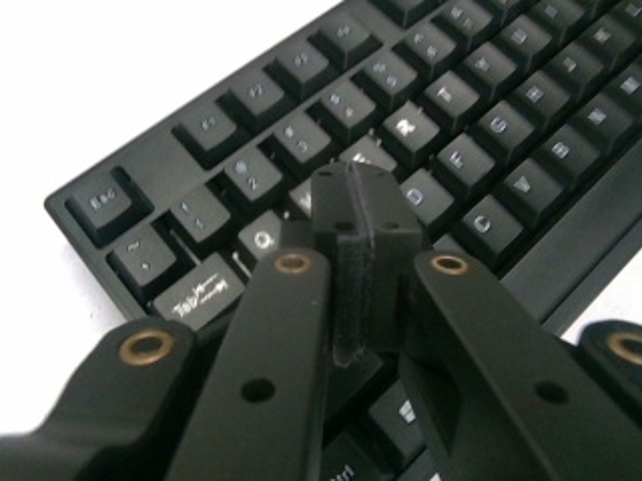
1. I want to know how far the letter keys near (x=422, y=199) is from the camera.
about 0.127 meters
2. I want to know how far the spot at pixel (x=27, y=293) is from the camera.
about 0.132 meters
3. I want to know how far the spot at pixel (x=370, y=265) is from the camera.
about 0.083 meters
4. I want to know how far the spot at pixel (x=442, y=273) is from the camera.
about 0.076 meters
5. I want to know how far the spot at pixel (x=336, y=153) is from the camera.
about 0.134 meters
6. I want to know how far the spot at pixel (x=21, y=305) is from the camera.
about 0.130 meters
